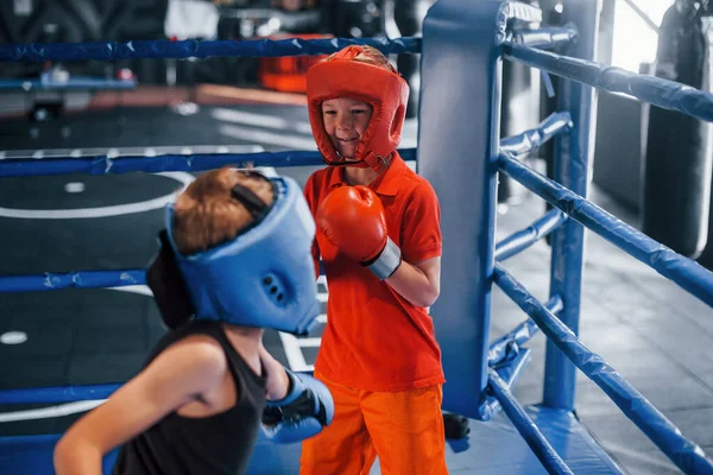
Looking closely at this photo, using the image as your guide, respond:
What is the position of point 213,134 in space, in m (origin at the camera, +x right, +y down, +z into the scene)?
(-1.37, -0.98, 8.48)

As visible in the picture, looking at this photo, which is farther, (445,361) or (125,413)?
(445,361)

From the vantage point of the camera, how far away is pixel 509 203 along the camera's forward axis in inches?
231

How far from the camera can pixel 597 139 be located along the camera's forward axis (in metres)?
6.66

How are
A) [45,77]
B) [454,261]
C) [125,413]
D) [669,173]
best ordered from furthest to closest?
[45,77] → [669,173] → [454,261] → [125,413]

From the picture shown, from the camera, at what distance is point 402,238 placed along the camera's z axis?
5.71 feet

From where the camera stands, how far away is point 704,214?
404cm

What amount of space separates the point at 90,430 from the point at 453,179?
4.13 ft

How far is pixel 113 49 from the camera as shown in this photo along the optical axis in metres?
2.22

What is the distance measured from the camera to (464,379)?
7.47 feet

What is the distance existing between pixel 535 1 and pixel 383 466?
168 inches

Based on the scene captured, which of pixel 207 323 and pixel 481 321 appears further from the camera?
pixel 481 321

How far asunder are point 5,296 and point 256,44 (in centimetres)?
252

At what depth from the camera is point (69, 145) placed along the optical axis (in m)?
7.88

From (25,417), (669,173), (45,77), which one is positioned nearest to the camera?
(25,417)

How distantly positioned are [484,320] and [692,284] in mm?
986

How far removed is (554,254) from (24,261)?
3.20m

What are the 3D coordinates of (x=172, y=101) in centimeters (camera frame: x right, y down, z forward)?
(-224, -166, 1081)

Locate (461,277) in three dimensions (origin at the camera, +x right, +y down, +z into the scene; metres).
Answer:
(0.26, 0.10, 2.23)

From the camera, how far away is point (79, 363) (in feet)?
11.3

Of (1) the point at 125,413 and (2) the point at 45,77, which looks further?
(2) the point at 45,77

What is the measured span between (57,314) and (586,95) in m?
2.65

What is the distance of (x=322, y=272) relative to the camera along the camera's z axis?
2.13 meters
